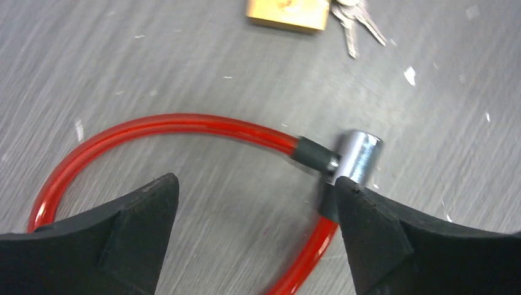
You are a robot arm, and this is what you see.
forward end effector travel left to the key located at x=348, y=21 ... 0.107 m
the brass padlock located at x=299, y=15 left/right from fingers ... 0.028 m to the right
the key located at x=348, y=21 side relative to gripper (left/right) ... Right
the brass padlock located at x=299, y=15 approach depth from the jaw tips ... 0.098 m
